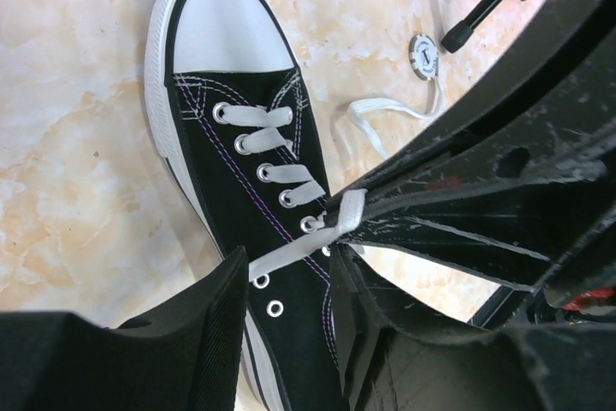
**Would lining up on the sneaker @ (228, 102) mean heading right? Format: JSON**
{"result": false}

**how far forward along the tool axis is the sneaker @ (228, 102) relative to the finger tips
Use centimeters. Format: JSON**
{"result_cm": 6.3}

